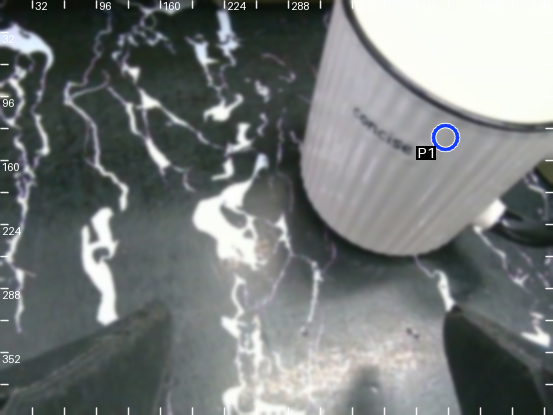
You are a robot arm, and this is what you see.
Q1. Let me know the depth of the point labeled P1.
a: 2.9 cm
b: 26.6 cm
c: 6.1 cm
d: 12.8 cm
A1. d: 12.8 cm

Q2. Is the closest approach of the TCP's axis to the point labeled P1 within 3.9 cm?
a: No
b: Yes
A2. a: No

